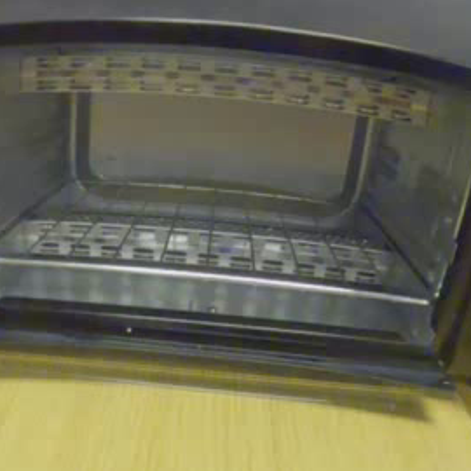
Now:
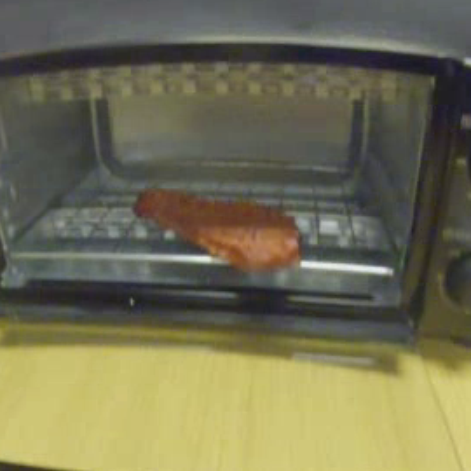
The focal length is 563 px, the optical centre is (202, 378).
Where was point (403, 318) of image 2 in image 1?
[433, 358]
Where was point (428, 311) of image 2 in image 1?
[460, 351]
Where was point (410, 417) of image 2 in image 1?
[454, 466]
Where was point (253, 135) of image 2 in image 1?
[241, 156]
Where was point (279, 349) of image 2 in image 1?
[293, 390]
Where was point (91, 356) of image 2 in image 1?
[76, 392]
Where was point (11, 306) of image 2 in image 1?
out of view
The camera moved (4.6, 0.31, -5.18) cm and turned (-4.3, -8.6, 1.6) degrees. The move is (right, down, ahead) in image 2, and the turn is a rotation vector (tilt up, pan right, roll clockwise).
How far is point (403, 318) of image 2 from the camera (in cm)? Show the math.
Same point in image 1: (433, 358)
Lens distortion: too large to triangulate
Estimated depth ≈ 31.3 cm
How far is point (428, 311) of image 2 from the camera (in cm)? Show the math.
Same point in image 1: (460, 351)
Lens distortion: too large to triangulate
Estimated depth ≈ 30.4 cm
